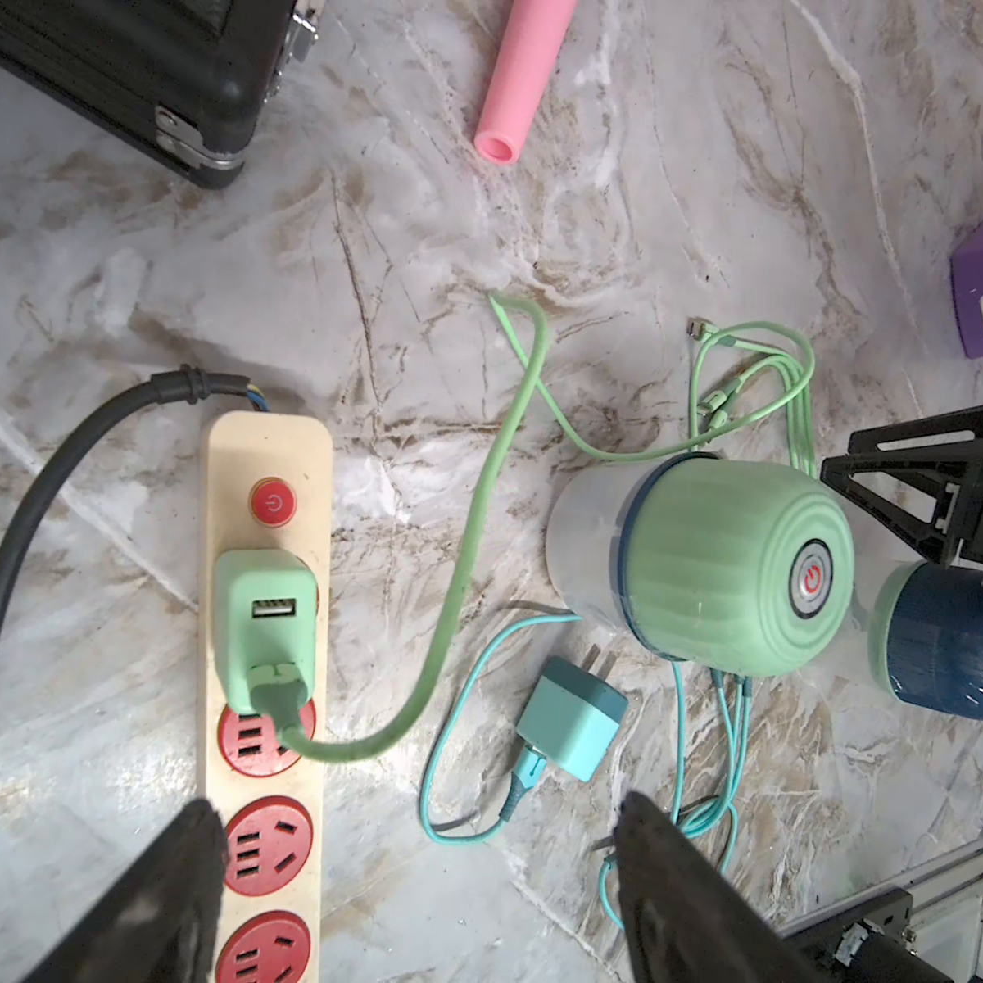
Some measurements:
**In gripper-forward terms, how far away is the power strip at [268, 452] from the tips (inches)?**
About 5.1 inches

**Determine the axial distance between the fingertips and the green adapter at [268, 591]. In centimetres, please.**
About 7.2 centimetres

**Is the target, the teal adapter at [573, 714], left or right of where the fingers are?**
Right

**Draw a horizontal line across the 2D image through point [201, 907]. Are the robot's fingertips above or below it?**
Above

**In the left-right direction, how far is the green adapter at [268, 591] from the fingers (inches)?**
Left by 1.7 inches

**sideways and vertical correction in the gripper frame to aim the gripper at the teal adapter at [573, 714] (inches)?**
Right by 3.0 inches / down by 4.7 inches

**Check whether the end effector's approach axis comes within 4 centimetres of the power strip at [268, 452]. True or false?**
False

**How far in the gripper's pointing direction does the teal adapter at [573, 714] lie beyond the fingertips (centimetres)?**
About 13.9 centimetres

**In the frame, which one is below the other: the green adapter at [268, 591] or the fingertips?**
The fingertips

